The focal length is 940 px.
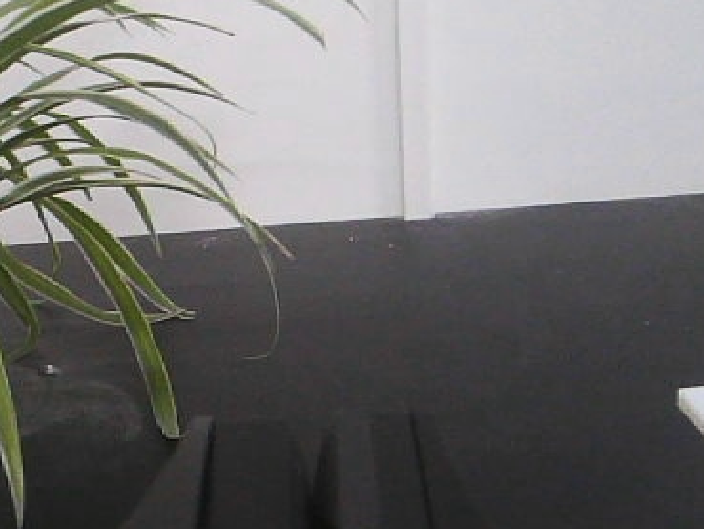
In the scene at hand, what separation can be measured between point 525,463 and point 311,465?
0.356ft

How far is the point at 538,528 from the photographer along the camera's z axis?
42.7 centimetres

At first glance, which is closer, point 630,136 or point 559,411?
point 559,411

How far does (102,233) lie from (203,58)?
32.4 cm

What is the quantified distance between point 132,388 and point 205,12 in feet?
1.219

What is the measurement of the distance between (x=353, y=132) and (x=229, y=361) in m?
0.318

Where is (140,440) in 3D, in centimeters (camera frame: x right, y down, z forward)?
(-11.5, 9.6, 51.0)

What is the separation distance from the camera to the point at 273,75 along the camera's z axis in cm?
82.3

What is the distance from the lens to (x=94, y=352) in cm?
61.8

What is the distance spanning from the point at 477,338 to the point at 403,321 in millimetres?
57

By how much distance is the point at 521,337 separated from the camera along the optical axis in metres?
0.617

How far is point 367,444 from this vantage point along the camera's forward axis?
10.5 cm

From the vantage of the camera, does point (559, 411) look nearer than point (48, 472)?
No

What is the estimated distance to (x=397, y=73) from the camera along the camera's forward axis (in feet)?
2.734

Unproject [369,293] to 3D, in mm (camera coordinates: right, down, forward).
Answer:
(13, 21, 700)

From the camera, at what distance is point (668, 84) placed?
864mm

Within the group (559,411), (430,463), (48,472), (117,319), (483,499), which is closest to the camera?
(430,463)

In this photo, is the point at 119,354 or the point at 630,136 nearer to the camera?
the point at 119,354

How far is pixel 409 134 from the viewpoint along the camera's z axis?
0.849 meters

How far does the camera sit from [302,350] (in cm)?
60.9

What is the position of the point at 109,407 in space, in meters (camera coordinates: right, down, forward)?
(-0.142, 0.084, 0.547)

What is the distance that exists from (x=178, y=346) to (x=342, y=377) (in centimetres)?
12.2

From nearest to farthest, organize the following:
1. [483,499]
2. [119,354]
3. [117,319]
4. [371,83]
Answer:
[483,499]
[119,354]
[117,319]
[371,83]
